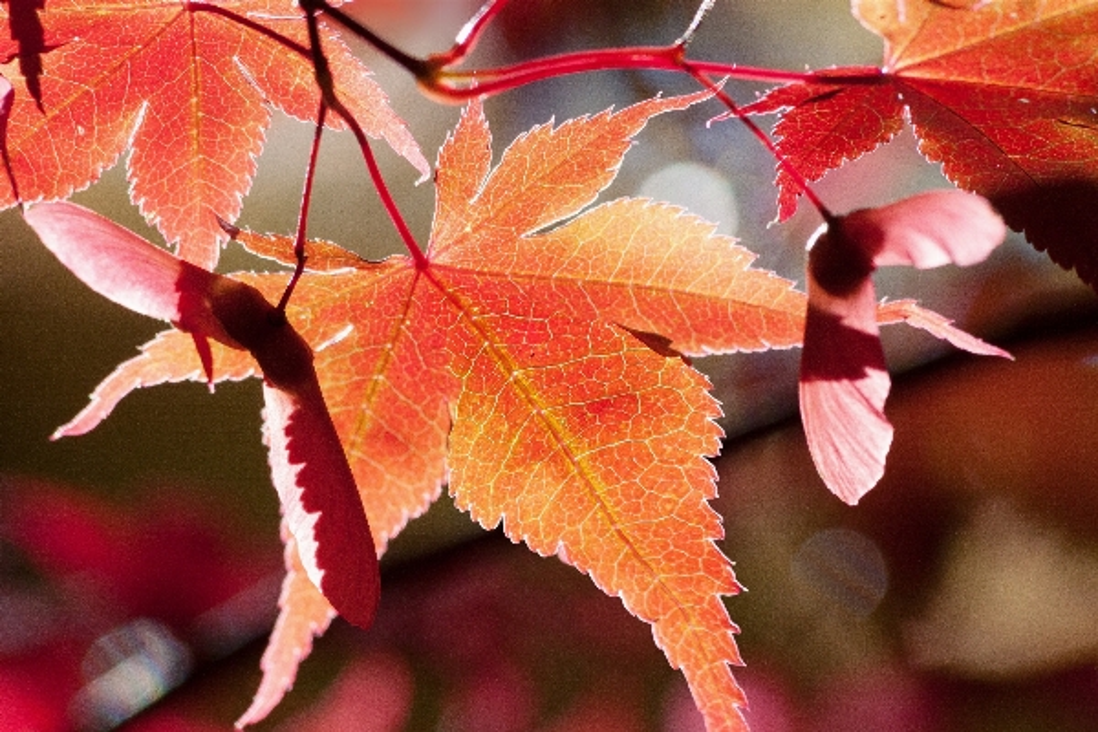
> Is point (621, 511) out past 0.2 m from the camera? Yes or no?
no
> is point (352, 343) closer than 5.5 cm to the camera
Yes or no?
no
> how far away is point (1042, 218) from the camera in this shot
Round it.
Somewhere near 10 cm.
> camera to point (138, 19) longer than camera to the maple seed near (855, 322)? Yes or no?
yes
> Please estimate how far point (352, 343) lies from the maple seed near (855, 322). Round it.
Somewhere around 5 cm.
